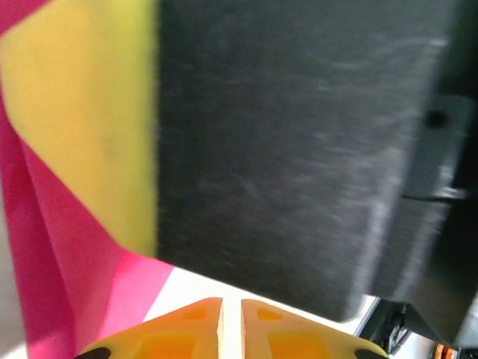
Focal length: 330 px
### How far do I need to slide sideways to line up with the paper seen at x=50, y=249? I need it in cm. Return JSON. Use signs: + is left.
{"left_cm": 4.9}

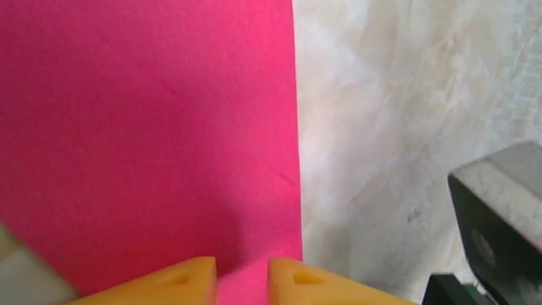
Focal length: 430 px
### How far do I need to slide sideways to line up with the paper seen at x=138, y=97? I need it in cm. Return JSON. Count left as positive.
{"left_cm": 1.8}

